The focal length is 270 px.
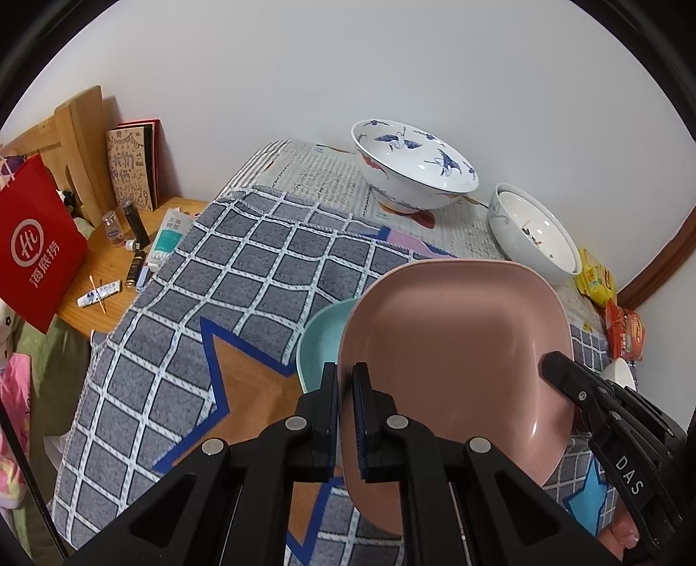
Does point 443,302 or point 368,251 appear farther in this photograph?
point 368,251

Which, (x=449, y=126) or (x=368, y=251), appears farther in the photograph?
(x=449, y=126)

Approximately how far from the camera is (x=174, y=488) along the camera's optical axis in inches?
1.82

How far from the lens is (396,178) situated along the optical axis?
26.3 centimetres

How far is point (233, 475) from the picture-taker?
0.202 feet

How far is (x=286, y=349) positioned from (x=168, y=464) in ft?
0.43

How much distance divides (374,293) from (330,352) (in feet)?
0.29

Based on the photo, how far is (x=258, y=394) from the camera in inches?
6.89

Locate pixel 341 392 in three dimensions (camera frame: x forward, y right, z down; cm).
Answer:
(11.0, -0.1, 3.8)

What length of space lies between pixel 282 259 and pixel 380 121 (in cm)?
26.5

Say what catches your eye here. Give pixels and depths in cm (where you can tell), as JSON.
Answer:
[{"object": "wooden side table", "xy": [105, 279]}, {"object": "teal plate", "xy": [322, 344], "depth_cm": 20.1}, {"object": "blue crane bowl", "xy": [413, 168], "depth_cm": 37.2}, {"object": "red bag", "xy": [37, 244]}]

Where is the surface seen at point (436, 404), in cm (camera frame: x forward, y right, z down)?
(13.6, 5.2, 5.7)

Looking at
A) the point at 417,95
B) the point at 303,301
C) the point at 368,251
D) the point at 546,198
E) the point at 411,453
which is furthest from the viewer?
the point at 546,198

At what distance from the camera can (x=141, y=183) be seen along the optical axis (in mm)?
424

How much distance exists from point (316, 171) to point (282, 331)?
10.20 inches

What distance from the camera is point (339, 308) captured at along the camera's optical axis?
21.0 cm

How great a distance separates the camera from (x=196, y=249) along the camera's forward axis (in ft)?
0.77

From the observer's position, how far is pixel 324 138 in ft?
1.29
